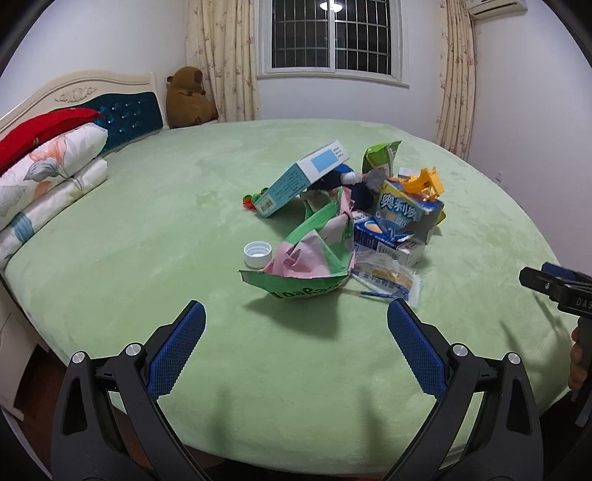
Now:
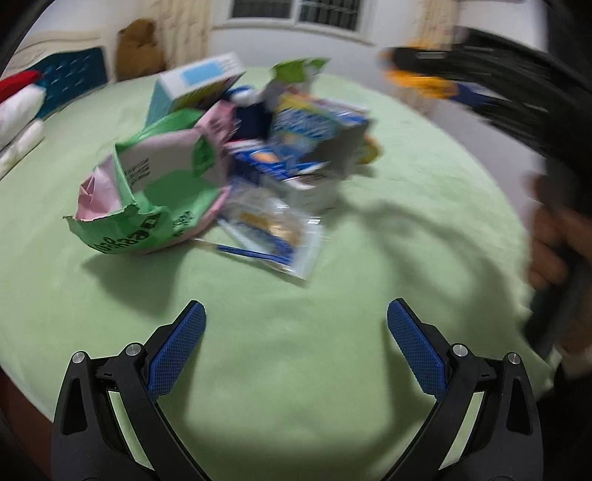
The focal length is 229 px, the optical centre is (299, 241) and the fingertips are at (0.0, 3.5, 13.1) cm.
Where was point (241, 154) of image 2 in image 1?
[360, 226]
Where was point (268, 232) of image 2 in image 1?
[394, 282]
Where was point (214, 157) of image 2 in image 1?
[351, 231]
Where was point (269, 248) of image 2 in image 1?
[392, 291]
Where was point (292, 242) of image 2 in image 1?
[407, 287]
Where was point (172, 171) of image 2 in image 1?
[333, 243]
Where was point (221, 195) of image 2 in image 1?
[352, 257]
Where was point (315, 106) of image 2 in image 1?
[407, 197]
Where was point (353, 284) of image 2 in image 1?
[442, 310]
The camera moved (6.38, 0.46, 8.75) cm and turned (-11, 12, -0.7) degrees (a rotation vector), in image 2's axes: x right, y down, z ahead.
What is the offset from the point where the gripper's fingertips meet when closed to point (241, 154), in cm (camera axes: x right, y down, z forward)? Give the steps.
In image 1: (360, 226)
Lens distortion: too large to triangulate
Estimated depth: about 17.4 cm
Right of the camera: about -4.7 cm
Down from the camera: about -7.1 cm
From the fingertips = (right, down, depth) - fingertips = (-4.7, -7.1, 17.4) - (0.0, 3.5, 13.1) = (-4.7, -10.6, 4.3) cm
Is that point where the fingertips would close? no
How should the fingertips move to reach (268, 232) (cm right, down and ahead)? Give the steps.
In image 1: (394, 282)
Lens distortion: too large to triangulate
Estimated depth: about 15.1 cm
Right of the camera = (x - centre x) * depth / focal length = (268 - 299) * 15.1 / 229 = -2.0 cm
Down from the camera = (y - centre y) * depth / focal length = (232 - 241) * 15.1 / 229 = -0.6 cm
From the fingertips = (right, down, depth) - fingertips = (-2.0, -0.6, 15.1) - (0.0, 3.5, 13.1) = (-2.0, -4.1, 2.0) cm
Is that point where the fingertips would close? no
